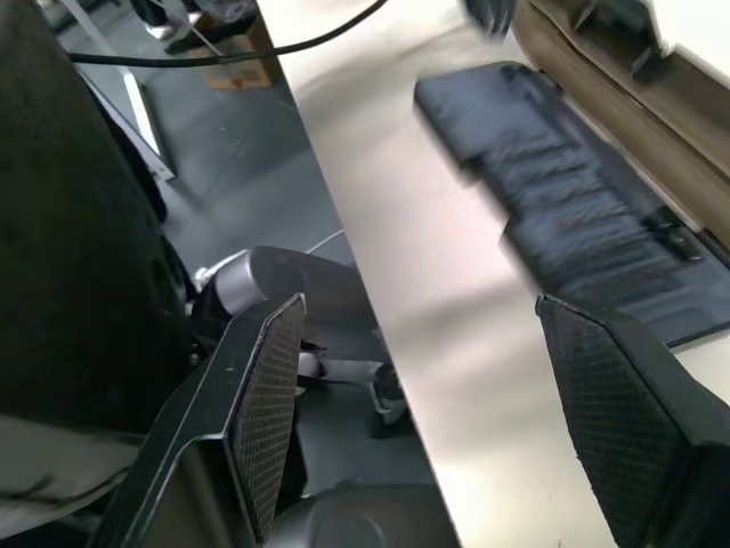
distance camera to the surface at (396,304): 242 mm.
the surface at (368,112) vs the surface at (454,352) closest: The surface at (454,352).
farther object (the surface at (697,401) | the surface at (407,339)): The surface at (407,339).
Euclidean distance the surface at (623,530) to the surface at (510,155): 219 mm.
camera range to the surface at (510,155): 255 mm.
